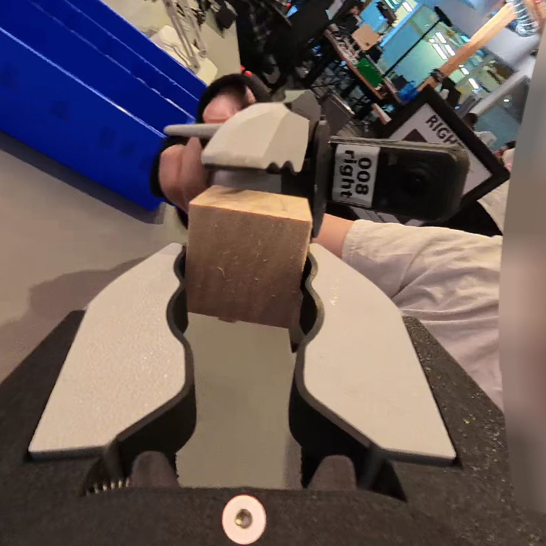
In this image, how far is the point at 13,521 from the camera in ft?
0.163

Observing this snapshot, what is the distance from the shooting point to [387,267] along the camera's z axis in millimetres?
434

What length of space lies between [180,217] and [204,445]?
0.283 m

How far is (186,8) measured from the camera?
2.910 feet

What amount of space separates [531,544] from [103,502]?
6.1 cm

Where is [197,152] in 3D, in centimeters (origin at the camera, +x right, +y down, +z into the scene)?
(-4.7, -7.5, 21.7)

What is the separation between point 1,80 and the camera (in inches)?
11.82

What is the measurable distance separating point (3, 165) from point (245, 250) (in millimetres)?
339

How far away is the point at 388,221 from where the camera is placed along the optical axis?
0.851 meters

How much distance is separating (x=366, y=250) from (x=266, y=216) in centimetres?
35.5

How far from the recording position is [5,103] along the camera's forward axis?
318mm

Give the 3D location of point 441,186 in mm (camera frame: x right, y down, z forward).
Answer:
(97, -50, 215)

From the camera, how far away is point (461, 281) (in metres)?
0.398

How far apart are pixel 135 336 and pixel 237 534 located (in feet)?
0.154

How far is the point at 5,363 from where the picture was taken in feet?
0.784

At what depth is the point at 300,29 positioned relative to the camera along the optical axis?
2073 mm

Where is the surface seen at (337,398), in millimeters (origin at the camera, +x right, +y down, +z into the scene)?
(13, 25, 72)
